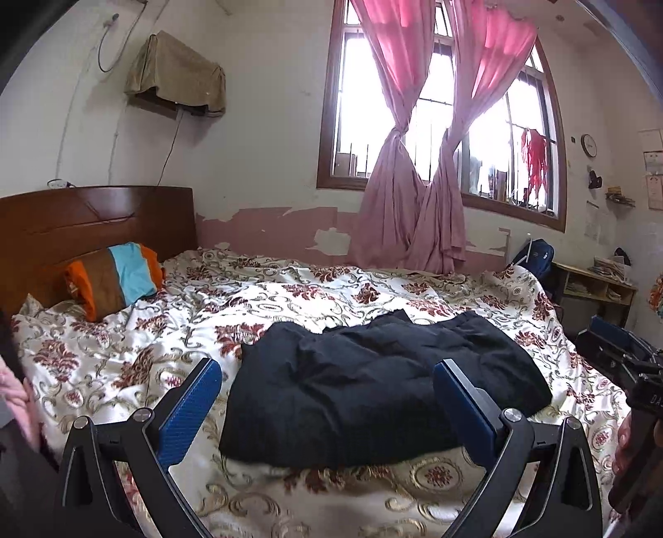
**Is the point at (411, 227) out past 200 cm from the camera? Yes or no?**
no

**Is the bed at (124, 364) out past 30 cm from the camera? Yes or no?**
yes

**Is the point at (415, 101) out past 200 cm from the camera? Yes or no?**
no

**Is the dark garment at (373, 384) out past 13 cm from the camera? Yes or no?**
yes

